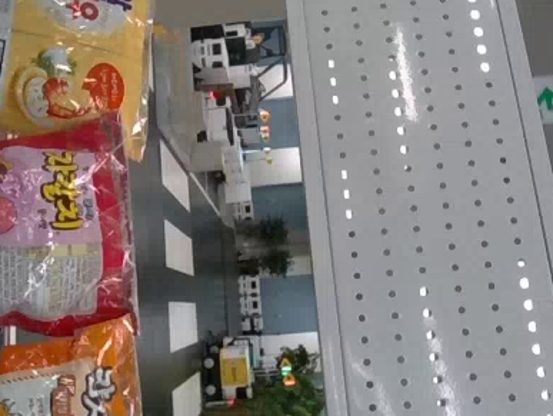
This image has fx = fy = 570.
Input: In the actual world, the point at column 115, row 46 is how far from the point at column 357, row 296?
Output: The Euclidean distance from the point at column 115, row 46 to the point at column 357, row 296 measures 0.286 m.
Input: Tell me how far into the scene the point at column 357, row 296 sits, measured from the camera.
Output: From the viewpoint of this photo, the point at column 357, row 296 is 0.439 m away.
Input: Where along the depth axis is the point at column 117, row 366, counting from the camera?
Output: The distance from the camera to the point at column 117, row 366 is 0.392 m.
